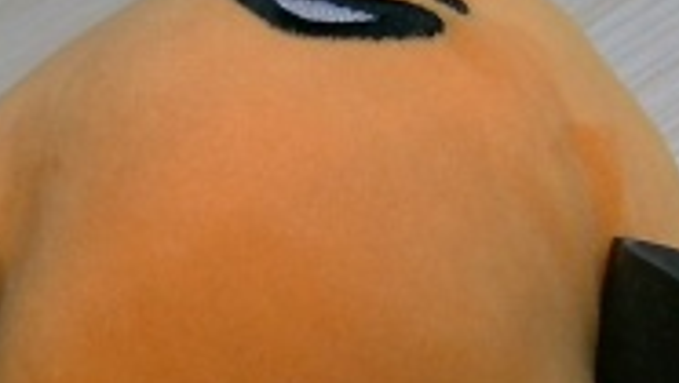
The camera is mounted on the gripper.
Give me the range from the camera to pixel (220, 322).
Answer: 3.2 in
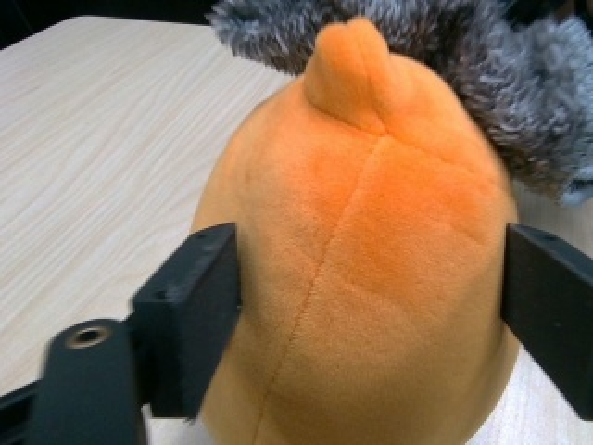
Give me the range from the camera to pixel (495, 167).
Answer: 3.7 in
